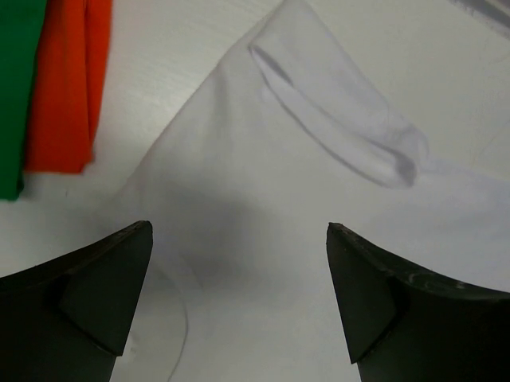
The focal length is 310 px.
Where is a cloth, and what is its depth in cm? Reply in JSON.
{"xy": [75, 37], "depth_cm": 17.0}
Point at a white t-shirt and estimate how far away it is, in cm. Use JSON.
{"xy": [285, 146], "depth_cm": 23.4}
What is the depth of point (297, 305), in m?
0.254
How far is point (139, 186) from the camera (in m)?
0.216
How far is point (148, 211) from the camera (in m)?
0.220
